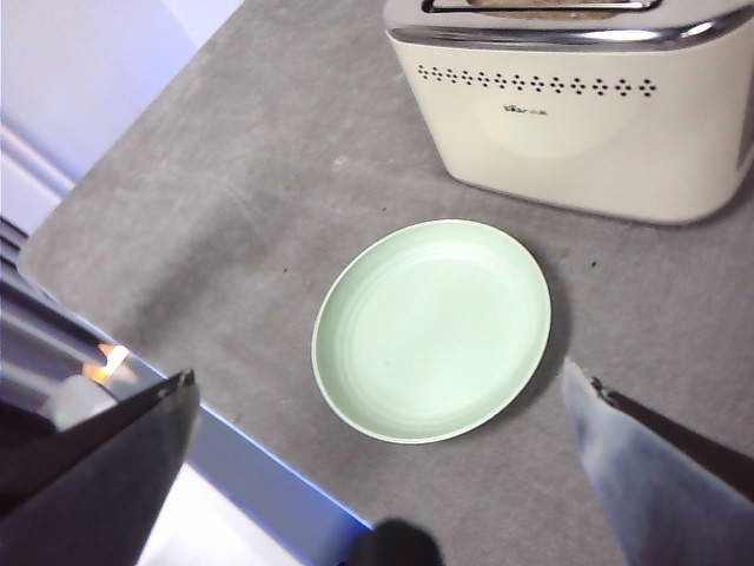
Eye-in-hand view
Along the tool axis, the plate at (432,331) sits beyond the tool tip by twenty-eight centimetres.
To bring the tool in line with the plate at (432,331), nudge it right.
